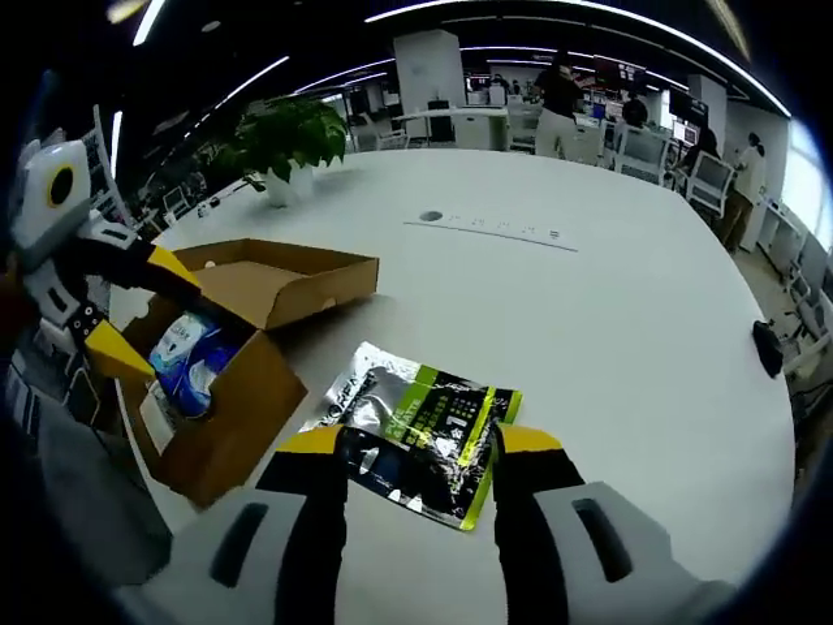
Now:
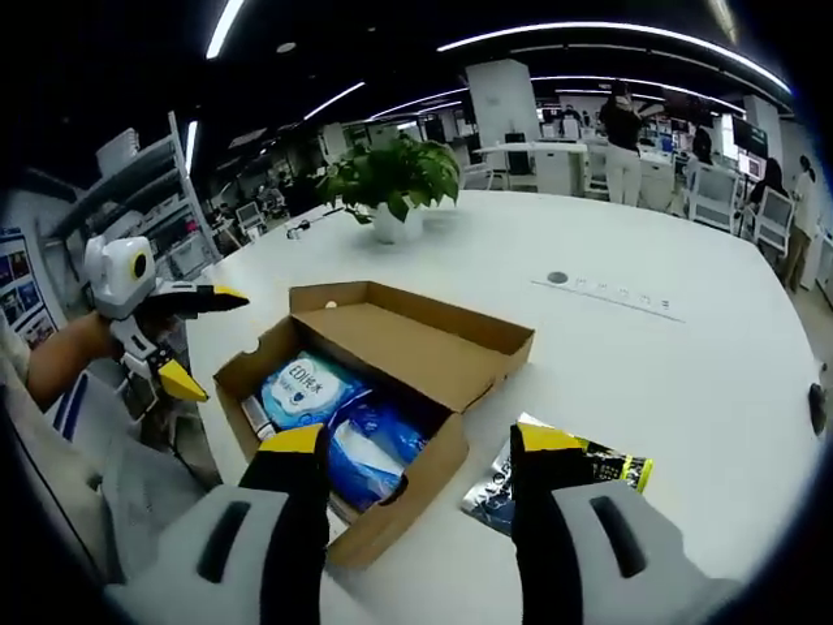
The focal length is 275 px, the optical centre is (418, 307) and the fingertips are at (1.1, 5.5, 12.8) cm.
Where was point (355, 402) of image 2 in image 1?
[208, 342]
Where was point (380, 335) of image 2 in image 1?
[239, 281]
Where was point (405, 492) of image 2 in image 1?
[218, 411]
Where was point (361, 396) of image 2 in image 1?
[211, 335]
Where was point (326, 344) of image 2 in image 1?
[193, 295]
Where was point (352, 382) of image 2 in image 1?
[209, 325]
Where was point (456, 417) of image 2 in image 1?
[260, 334]
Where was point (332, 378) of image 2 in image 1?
[198, 326]
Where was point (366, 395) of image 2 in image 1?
[216, 334]
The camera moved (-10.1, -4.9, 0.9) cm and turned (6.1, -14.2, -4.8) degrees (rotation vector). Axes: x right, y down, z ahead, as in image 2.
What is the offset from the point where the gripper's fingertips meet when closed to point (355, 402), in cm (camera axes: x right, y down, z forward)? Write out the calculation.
Match in image 1: (208, 342)
Lens distortion: too large to triangulate
Depth by eye ≈ 26.5 cm
Right of the camera ≈ -6.4 cm
Down from the camera ≈ 9.7 cm
Offset = (right, down, depth) - fingertips = (-6.4, 9.7, 26.5) - (1.1, 5.5, 12.8) = (-7.5, 4.2, 13.7) cm
Between the fingers? no
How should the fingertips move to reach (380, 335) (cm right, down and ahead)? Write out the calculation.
Match in image 1: (239, 281)
Lens distortion: too large to triangulate
Depth by eye ≈ 33.8 cm
Right of the camera = (x - centre x) * depth / focal length = (380 - 418) * 33.8 / 275 = -4.7 cm
Down from the camera = (y - centre y) * depth / focal length = (335 - 307) * 33.8 / 275 = 3.4 cm
Offset = (right, down, depth) - fingertips = (-4.7, 3.4, 33.8) - (1.1, 5.5, 12.8) = (-5.8, -2.1, 21.0) cm
Between the fingers? no
